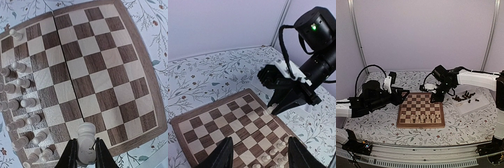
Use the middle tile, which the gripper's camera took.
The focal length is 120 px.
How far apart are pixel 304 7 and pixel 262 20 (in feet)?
0.95

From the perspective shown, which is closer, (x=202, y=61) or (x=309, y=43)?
(x=309, y=43)

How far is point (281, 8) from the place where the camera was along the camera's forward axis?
690 millimetres

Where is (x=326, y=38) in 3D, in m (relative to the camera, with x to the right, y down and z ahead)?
(0.126, -0.077, 0.166)

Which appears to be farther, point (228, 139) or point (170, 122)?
point (170, 122)

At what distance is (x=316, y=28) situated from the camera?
158 mm

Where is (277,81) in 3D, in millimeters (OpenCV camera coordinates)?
(34, -3, 160)

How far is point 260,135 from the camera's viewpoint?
0.30 metres

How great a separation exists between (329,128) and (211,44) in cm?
68.4

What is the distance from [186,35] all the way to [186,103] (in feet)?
1.03

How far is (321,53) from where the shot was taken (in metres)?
0.20

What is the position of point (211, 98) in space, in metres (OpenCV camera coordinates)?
(-0.135, 0.050, 0.385)

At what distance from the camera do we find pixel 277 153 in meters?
0.27

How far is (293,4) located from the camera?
658mm

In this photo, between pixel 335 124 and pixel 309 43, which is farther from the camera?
pixel 335 124

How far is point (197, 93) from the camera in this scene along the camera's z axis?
381 mm

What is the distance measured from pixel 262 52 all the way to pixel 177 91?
0.54 m

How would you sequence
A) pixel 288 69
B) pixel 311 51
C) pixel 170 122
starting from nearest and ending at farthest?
1. pixel 288 69
2. pixel 170 122
3. pixel 311 51

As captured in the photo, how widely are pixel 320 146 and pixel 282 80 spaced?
0.34 metres

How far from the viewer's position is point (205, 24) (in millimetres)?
483

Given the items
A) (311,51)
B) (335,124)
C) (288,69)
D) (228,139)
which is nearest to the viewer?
(228,139)

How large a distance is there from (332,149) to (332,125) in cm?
12.3

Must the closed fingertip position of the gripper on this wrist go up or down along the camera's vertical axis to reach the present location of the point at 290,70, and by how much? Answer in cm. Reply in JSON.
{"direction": "up", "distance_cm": 6.9}

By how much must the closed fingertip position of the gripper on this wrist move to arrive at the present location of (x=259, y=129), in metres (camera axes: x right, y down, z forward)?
(0.013, 0.077, 0.223)

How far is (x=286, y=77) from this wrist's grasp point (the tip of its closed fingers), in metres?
0.10

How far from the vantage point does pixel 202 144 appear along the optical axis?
0.812ft

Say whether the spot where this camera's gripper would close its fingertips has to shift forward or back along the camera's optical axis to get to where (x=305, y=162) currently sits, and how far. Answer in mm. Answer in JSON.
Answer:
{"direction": "back", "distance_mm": 40}
